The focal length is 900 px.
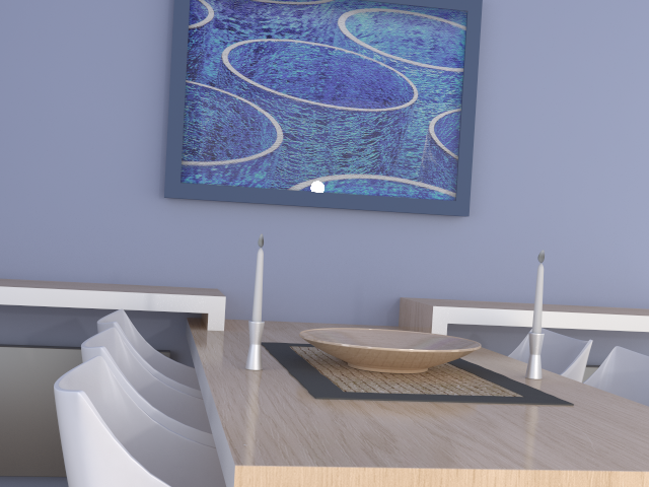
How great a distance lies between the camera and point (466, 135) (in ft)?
12.3

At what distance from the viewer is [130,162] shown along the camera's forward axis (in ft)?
11.7

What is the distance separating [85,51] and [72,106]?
22cm

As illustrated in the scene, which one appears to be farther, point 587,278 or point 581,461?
point 587,278

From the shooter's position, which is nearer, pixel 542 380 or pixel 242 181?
pixel 542 380

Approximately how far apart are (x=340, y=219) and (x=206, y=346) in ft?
3.85

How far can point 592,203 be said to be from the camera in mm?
3926

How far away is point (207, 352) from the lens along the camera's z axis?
101 inches

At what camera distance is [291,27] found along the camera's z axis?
361 centimetres

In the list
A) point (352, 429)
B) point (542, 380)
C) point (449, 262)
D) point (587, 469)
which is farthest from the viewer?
point (449, 262)

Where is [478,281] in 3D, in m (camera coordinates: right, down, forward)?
(0.65, 0.16, 3.84)

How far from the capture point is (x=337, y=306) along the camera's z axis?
12.2ft

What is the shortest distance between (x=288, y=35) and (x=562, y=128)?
4.08 ft

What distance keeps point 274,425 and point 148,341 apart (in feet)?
6.79

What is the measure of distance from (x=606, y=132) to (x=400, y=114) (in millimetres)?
946

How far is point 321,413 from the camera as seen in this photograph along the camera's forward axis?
5.75 feet

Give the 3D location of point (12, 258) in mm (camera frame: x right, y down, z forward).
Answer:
(-1218, 57, 3488)

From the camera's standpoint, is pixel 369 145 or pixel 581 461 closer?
pixel 581 461

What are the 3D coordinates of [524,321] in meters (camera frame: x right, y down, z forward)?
(0.75, 0.29, 3.39)

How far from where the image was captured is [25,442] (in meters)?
3.43

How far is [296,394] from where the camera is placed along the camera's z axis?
1958 millimetres

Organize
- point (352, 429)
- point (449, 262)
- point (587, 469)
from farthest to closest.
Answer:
point (449, 262), point (352, 429), point (587, 469)

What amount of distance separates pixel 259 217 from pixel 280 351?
1.10 metres
